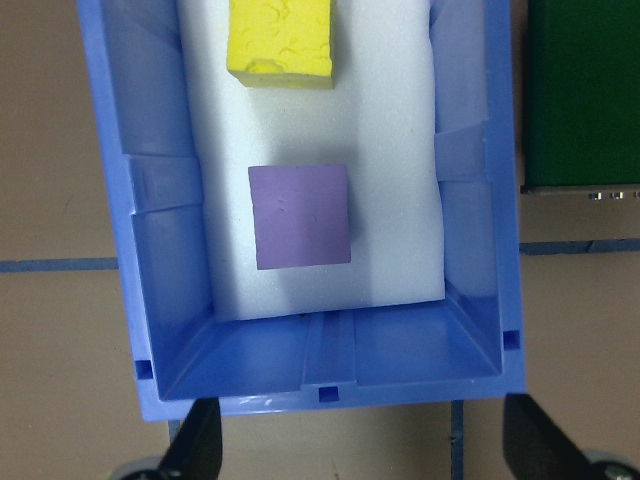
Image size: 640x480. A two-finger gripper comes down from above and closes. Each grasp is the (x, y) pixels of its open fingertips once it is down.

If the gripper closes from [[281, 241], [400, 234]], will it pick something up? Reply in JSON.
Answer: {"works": false, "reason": "finger_hits_object"}

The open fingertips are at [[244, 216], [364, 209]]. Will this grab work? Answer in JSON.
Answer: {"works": true}

